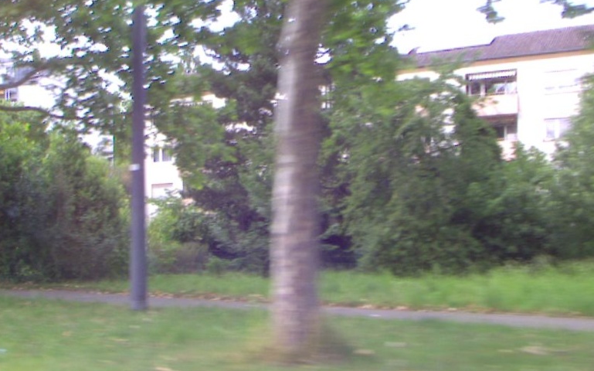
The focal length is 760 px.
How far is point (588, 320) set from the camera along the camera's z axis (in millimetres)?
14763

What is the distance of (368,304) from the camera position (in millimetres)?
17288

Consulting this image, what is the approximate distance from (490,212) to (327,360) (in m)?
16.8

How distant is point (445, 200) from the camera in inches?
893

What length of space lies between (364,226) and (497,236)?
4225 millimetres

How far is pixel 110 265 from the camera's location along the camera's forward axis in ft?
80.4

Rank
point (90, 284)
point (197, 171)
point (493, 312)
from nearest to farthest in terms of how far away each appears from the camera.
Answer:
1. point (493, 312)
2. point (197, 171)
3. point (90, 284)

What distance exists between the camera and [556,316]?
15.2 meters

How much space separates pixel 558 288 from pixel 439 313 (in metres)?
2.72

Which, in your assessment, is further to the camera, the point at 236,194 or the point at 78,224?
the point at 236,194

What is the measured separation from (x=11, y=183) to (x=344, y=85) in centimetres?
1616

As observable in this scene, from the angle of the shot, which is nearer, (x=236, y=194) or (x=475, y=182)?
(x=475, y=182)

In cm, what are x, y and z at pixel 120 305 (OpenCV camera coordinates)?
(-411, 267, 1730)

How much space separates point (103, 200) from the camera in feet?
92.1

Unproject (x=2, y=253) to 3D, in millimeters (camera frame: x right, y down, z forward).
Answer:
(-10026, 2233, 25345)

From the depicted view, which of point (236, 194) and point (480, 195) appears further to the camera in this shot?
point (236, 194)

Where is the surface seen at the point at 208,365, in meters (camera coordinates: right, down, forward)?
(-0.95, 1.85, 7.93)

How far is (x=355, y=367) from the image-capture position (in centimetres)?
764

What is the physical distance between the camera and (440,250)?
75.7 feet

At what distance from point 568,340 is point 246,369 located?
5.58 m

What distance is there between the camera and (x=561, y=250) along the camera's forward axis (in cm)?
2789

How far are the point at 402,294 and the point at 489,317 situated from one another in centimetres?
446

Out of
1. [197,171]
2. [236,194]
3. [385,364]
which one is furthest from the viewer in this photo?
[236,194]
